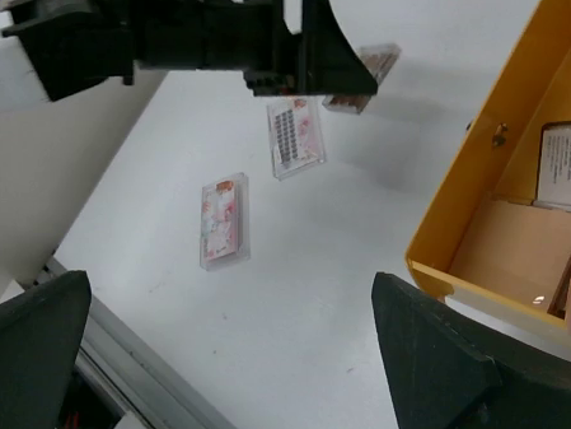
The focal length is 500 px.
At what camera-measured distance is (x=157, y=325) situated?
1.987 ft

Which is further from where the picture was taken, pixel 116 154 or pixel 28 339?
pixel 116 154

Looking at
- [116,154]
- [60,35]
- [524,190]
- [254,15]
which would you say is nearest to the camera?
[60,35]

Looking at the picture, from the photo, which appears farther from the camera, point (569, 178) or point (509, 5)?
point (509, 5)

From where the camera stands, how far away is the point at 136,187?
75.4 cm

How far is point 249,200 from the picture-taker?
0.615 metres

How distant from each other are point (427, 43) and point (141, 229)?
0.443 m

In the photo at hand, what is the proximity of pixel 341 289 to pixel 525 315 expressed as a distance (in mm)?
250

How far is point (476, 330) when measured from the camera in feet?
0.325

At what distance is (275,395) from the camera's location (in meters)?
0.482

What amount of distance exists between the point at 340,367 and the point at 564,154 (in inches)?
10.05

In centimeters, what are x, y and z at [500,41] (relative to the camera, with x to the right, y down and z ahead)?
(22.0, -17.8, 53.0)

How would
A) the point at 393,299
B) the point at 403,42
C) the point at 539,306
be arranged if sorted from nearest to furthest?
the point at 393,299, the point at 539,306, the point at 403,42

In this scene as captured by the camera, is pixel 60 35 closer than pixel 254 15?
Yes

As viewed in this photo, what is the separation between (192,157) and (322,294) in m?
0.314

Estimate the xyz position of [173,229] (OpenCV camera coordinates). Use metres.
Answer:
(-0.152, 0.021, 0.666)

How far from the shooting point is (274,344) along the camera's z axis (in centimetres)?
50.8

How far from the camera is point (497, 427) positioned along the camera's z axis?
7.6 centimetres

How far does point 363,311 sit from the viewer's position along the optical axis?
0.474 meters

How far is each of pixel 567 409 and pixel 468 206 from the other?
0.278 m

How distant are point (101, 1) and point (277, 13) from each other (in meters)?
0.131

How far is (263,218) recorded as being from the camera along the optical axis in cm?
59.0

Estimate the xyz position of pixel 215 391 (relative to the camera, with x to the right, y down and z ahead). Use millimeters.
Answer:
(-74, 187, 519)
